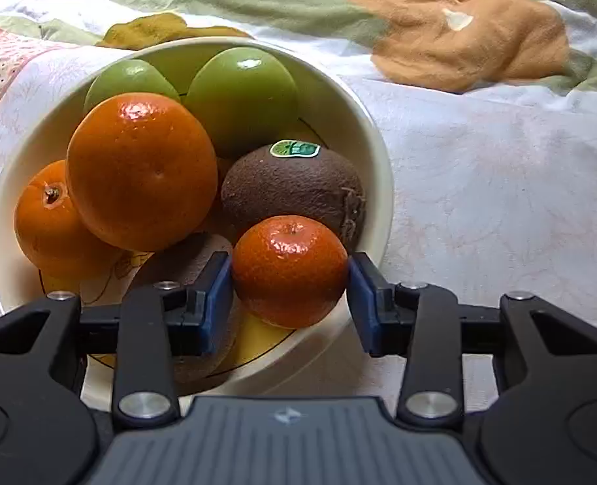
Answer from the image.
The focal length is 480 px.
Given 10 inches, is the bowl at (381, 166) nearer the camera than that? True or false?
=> true
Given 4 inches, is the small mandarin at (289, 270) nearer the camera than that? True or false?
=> false
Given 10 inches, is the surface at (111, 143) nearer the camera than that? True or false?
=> true
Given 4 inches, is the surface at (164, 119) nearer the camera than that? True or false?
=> false
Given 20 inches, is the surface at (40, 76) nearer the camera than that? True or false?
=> true
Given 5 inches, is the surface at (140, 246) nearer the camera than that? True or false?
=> false
